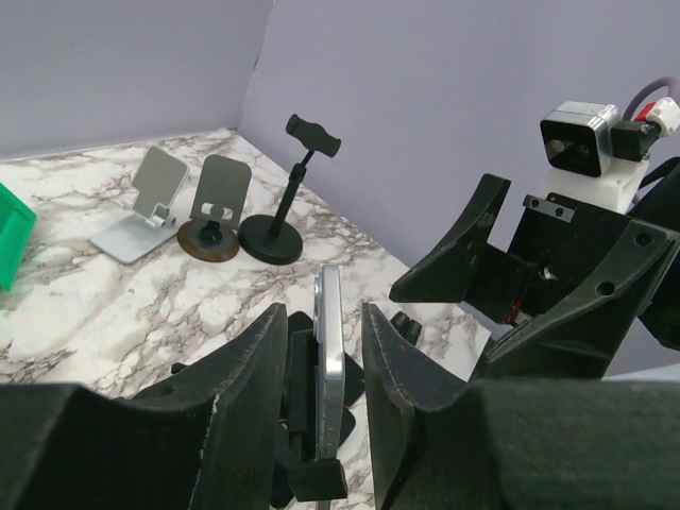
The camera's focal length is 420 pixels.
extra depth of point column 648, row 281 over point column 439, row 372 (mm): 134
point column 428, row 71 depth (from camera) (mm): 717
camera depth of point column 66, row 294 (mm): 479
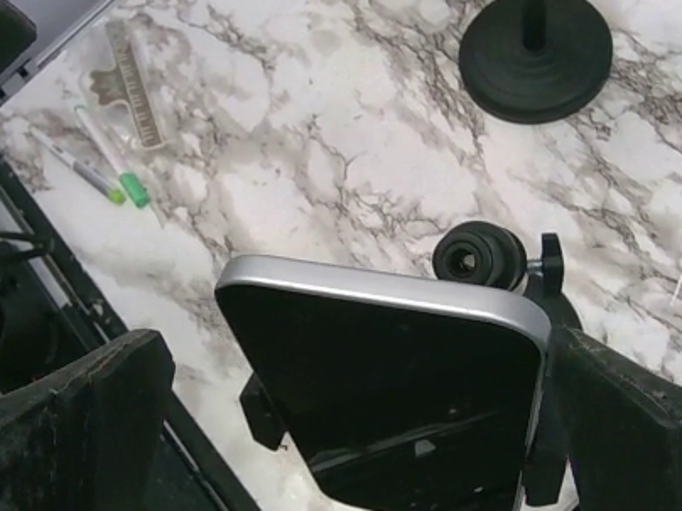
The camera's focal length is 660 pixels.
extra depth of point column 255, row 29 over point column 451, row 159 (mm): 92
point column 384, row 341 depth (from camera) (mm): 136
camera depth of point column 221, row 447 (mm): 467
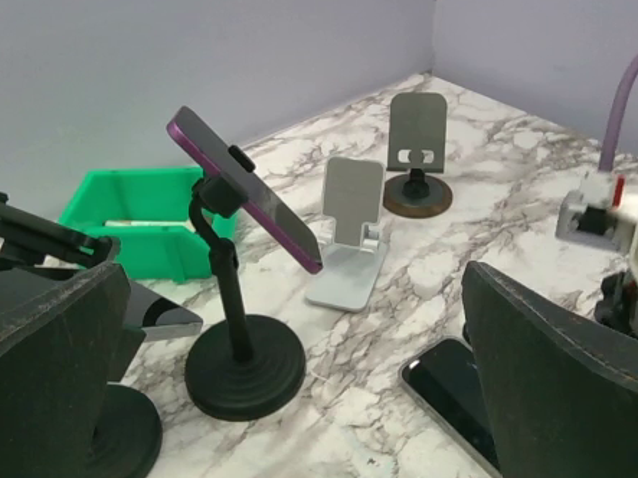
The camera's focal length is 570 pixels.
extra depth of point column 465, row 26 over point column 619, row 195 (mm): 647
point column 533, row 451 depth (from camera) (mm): 104
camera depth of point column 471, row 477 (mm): 448
